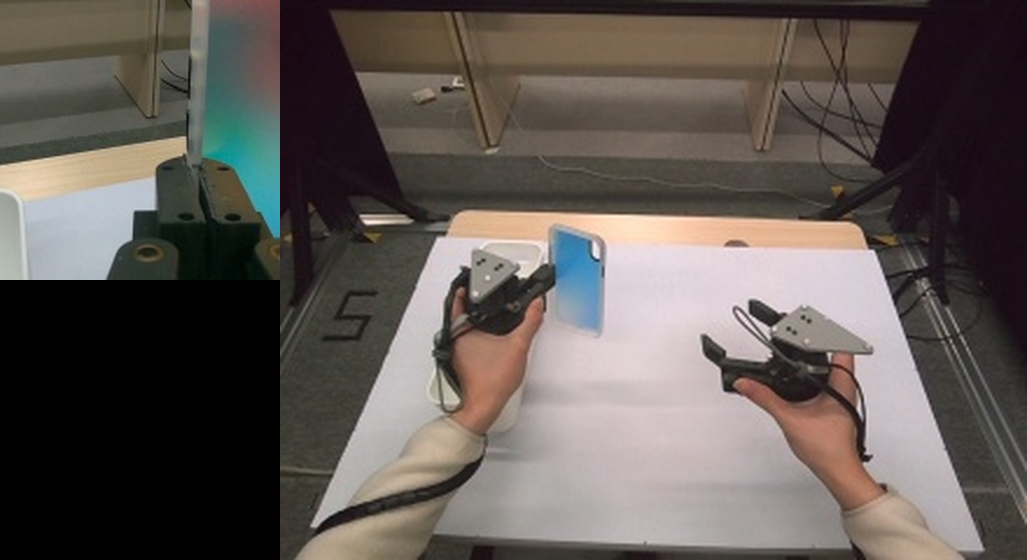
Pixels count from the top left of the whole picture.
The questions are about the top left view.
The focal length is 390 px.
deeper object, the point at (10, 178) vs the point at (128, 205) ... The point at (10, 178).
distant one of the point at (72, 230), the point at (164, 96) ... The point at (164, 96).
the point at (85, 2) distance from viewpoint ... 162 cm.
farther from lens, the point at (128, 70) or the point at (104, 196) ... The point at (128, 70).
